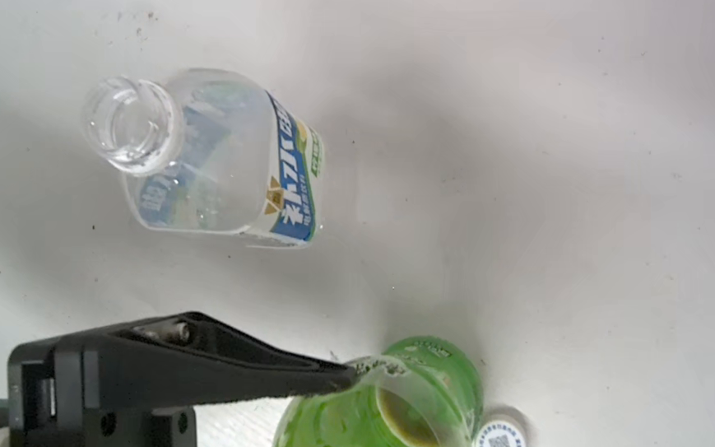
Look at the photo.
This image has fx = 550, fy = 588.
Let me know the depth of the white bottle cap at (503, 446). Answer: roughly 32.4 cm
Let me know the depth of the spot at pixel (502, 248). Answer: roughly 33.9 cm
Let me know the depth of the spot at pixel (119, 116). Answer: roughly 19.3 cm
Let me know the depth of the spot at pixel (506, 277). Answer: roughly 33.6 cm
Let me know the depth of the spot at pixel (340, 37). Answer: roughly 38.2 cm
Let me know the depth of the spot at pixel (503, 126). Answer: roughly 34.6 cm
